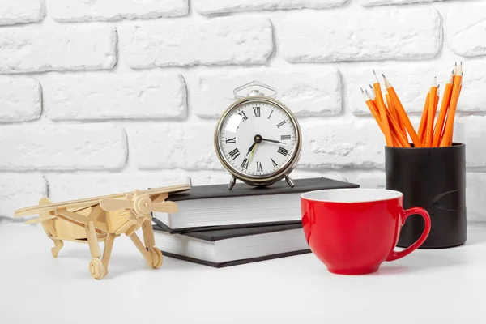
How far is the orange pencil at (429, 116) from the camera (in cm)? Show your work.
Edges: (435, 77), (428, 147)
Real size parallel to the image plane ≈ 8.1 cm
Apparent size = √((435 − 428)² + (147 − 77)²) = 70 px
Focal length ≈ 1300 px
Depth = focal length × real size / apparent size = 1300 × 8.1 / 70 = 150.4 cm
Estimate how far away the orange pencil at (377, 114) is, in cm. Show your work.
Edges: (365, 88), (396, 146)
Real size parallel to the image plane ≈ 7.7 cm
Apparent size = √((396 − 365)² + (146 − 88)²) = 66 px
Depth = focal length × real size / apparent size = 1300 × 7.7 / 66 = 151.7 cm
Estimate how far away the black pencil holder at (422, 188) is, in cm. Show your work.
Edges: (425, 147), (425, 248)
Real size parallel to the image plane ≈ 11.5 cm
Apparent size = 248 − 147 = 101 px
Depth = focal length × real size / apparent size = 1300 × 11.5 / 101 = 148.0 cm
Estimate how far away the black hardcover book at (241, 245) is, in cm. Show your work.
Edges: (156, 245), (307, 245)
Real size parallel to the image plane ≈ 17.0 cm
Apparent size = 307 − 156 = 151 px
Depth = focal length × real size / apparent size = 1300 × 17.0 / 151 = 146.4 cm
